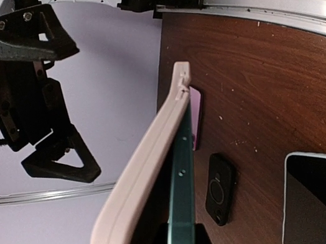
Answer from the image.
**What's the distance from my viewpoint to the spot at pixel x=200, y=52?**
Approximately 417 mm.

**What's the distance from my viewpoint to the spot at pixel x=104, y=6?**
Approximately 584 mm.

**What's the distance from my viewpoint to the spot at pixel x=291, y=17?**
Approximately 198 mm.

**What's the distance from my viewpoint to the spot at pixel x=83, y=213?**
Approximately 799 mm.

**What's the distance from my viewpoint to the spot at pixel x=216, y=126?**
Approximately 397 mm.

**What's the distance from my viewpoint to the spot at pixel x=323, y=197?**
Approximately 173 mm.

